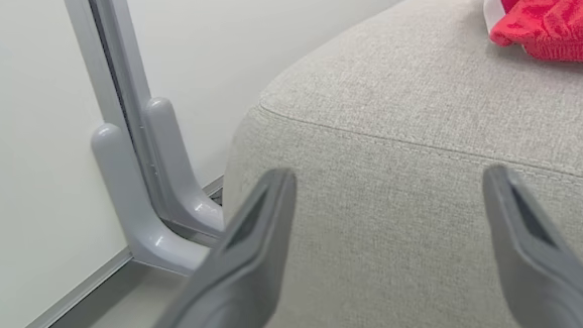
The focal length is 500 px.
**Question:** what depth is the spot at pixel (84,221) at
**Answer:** 63 cm

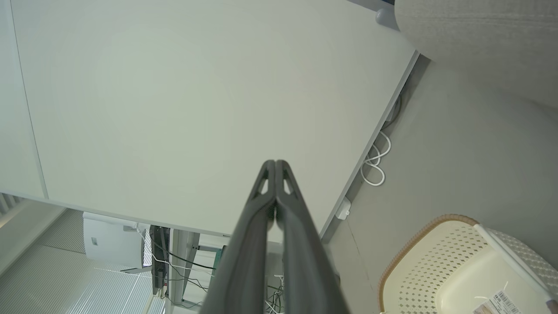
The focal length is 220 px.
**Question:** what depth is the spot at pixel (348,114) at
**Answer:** 72 cm

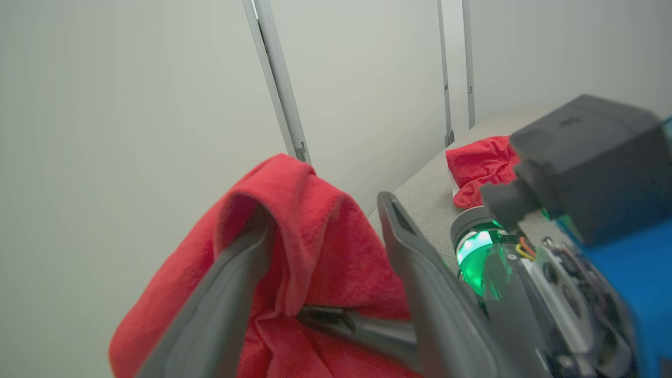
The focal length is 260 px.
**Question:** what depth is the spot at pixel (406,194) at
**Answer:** 63 cm

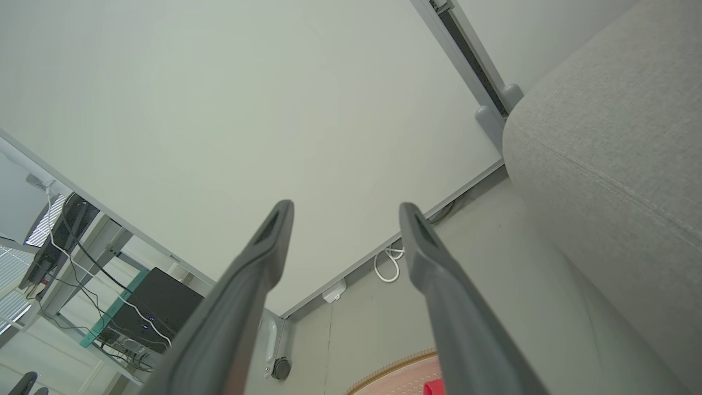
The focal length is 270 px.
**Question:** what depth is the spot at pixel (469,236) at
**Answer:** 74 cm

